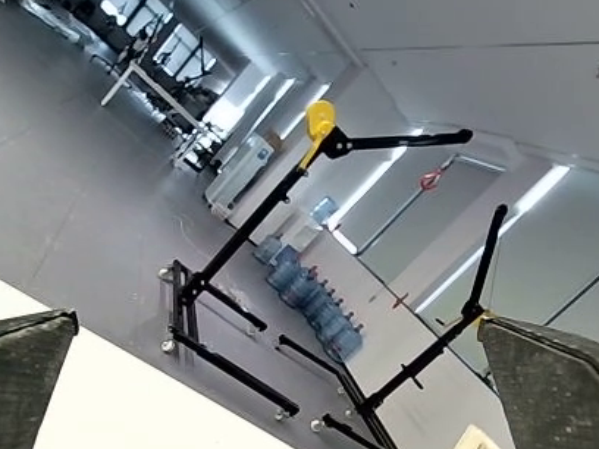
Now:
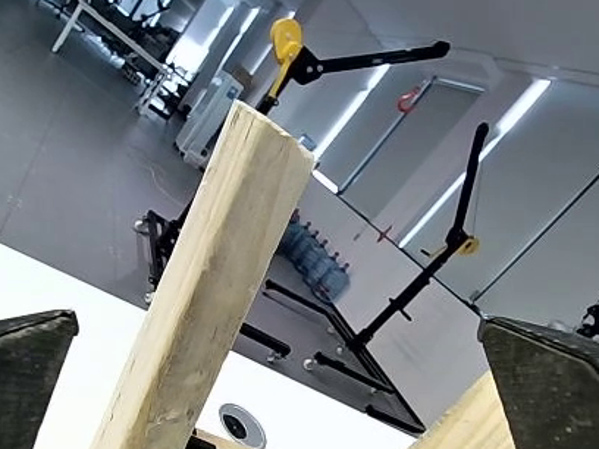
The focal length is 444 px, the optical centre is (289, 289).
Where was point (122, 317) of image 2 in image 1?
[164, 395]
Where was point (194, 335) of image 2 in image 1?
moved
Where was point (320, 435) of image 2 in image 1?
out of view
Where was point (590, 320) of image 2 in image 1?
out of view
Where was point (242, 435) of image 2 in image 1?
out of view
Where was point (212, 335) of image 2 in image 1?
moved
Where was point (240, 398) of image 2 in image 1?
out of view
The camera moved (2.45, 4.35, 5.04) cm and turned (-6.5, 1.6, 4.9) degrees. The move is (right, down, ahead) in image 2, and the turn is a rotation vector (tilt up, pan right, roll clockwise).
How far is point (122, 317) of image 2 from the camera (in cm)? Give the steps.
In image 1: (164, 395)
Lens distortion: small
Corrected for the turn = (164, 395) rotated by (6.5, -1.6, -4.9) degrees = (161, 354)
Shift in x = 161 - 122 = 39 px
Pixels from centre = 161 - 289 = -128 px
Depth = (focal length × move right - pixels from centre × move ahead) / shift = (444 × 2.45 - (-128) × 5.04) / 39 = (1087.8 - (-645.12)) / 39 = 1732.92 / 39 = 44.4 cm
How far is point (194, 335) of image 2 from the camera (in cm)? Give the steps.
In image 1: it moved, so can't triangulate
Depth ≈ 10.6 cm
